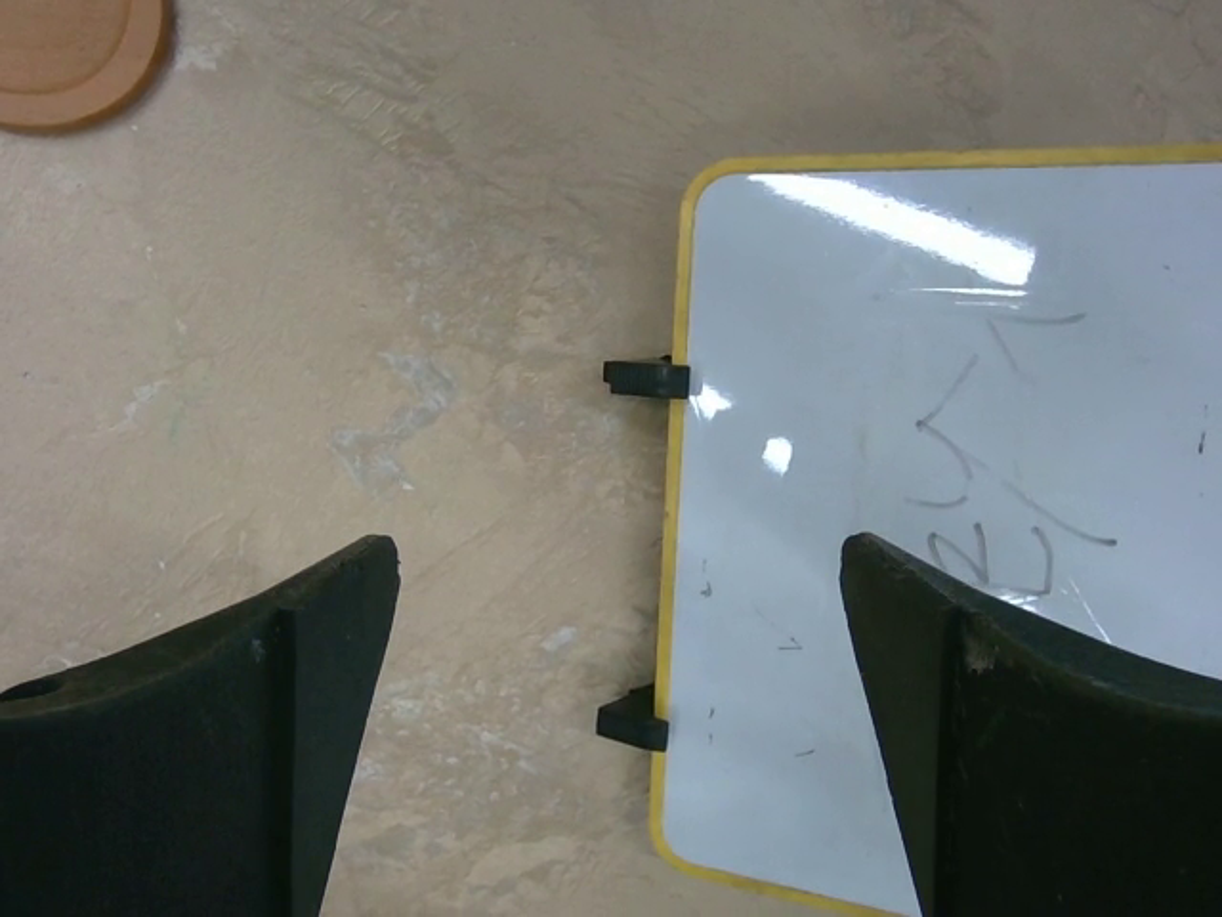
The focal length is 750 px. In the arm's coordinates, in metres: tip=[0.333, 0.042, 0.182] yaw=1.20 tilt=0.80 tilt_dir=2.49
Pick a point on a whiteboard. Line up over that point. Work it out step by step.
Whiteboard: at (961, 363)
Going straight down, the gripper lands at: (509, 456)
Gap right in the picture ≈ 0.151 m
Gap up in the picture ≈ 0.037 m
Picture right, in the arm's axes = (cos(yaw), sin(yaw)) = (cos(1.20), sin(1.20)) = (0.362, 0.932)
Picture up, in the arm's axes = (-sin(yaw), cos(yaw)) = (-0.932, 0.362)
Move = gap right · picture right + gap up · picture up = 0.151 · (0.362, 0.932) + 0.037 · (-0.932, 0.362) = (0.020, 0.154) m
Target = tip + move = (0.333, 0.042) + (0.020, 0.154) = (0.353, 0.196) m
Length of the move = √(0.020² + 0.154²) = 0.155 m
Lined up before the move (within 0.02 m)? 0.155 ≥ 0.02, so no
